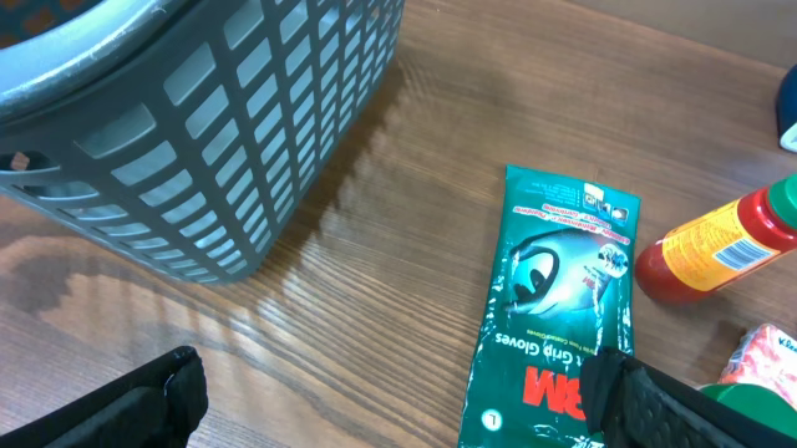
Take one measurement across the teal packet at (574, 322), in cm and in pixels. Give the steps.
Physical size ~ 12.9 cm
Endpoints: (485, 306), (631, 333)
Size in the image = sqrt((631 - 485)**2 + (333 - 306)**2) = 148 px
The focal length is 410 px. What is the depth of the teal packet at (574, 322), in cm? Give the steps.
Distance from the camera = focal length * physical size / size in the image = 410 * 12.9 / 148 = 35.7 cm
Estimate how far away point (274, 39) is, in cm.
20.2
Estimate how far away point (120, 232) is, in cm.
20.3
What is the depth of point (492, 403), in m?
0.319
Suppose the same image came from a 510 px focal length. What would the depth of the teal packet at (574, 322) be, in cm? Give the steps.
Distance from the camera = focal length * physical size / size in the image = 510 * 12.9 / 148 = 44.5 cm
